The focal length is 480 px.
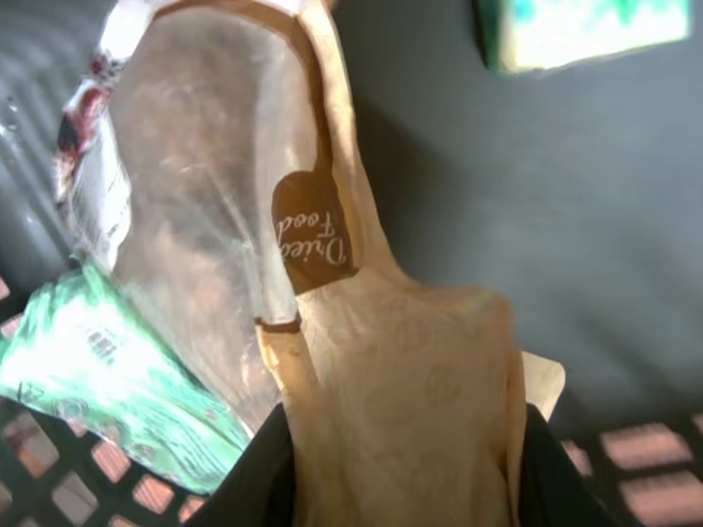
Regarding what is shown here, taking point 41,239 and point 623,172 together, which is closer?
point 623,172

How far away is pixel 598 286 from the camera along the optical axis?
0.606 feet

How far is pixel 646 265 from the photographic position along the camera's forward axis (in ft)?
0.585

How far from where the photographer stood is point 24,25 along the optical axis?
0.171 meters

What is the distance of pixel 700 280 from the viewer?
177 millimetres

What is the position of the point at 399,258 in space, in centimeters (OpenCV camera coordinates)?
(2.0, -0.2, 19.5)

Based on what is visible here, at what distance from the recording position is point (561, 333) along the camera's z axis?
19.5 cm

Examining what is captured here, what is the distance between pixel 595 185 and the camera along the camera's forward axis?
0.558 feet

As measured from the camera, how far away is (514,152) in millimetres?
171

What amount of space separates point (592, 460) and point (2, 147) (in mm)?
274

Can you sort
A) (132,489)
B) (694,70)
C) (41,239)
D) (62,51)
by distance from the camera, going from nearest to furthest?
(694,70) → (62,51) → (41,239) → (132,489)

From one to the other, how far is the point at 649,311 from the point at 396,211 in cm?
11.0

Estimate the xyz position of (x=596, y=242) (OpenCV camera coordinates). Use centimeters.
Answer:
(9.5, -0.8, 17.8)

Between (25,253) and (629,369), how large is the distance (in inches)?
10.55

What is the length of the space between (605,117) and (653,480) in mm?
134

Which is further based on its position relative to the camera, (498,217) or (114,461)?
(114,461)

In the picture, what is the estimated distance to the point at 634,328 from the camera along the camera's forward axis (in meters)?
0.188

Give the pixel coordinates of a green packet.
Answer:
(98,381)
